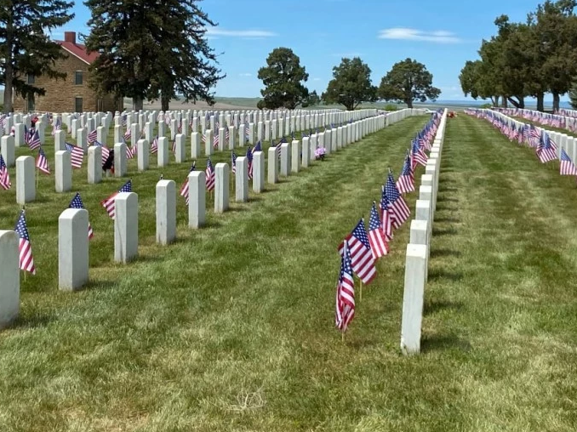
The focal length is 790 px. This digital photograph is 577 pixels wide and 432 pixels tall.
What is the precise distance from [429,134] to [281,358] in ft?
72.9

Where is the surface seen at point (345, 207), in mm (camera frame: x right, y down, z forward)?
(958, -163, 13558)

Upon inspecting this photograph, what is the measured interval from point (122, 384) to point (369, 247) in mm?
3159

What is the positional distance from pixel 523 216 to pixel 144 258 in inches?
264

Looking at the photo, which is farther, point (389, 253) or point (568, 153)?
point (568, 153)

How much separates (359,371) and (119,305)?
2500 mm

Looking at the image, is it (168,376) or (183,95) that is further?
(183,95)

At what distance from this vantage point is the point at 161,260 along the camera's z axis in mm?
8966

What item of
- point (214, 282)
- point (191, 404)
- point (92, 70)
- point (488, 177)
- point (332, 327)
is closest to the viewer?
point (191, 404)

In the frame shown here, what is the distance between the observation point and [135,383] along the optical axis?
531cm

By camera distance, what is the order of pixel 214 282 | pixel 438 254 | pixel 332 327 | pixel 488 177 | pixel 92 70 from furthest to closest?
pixel 92 70 > pixel 488 177 > pixel 438 254 > pixel 214 282 > pixel 332 327

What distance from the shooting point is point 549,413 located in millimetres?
4958

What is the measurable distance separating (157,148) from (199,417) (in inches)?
673

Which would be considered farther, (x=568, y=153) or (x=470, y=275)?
(x=568, y=153)

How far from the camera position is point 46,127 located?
3010cm

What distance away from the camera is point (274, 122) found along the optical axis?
3209 cm

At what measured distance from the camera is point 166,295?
24.7ft

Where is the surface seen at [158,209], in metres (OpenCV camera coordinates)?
(-1.64, -0.09, 9.90)

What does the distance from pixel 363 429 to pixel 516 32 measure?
7650cm

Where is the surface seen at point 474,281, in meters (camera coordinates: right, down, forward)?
(1.92, 0.68, 8.33)

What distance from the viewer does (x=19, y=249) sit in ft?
24.0

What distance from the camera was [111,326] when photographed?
6526 millimetres

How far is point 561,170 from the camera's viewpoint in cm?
2027
